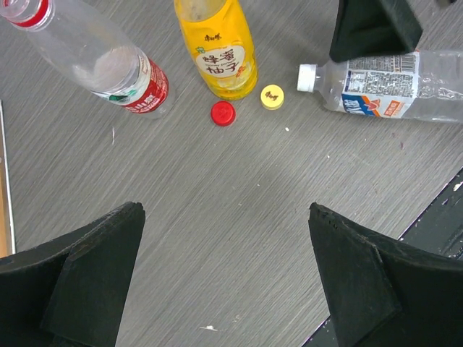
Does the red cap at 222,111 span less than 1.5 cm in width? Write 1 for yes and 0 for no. 0
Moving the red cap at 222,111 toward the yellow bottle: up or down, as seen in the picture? up
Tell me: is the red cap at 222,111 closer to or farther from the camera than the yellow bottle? farther
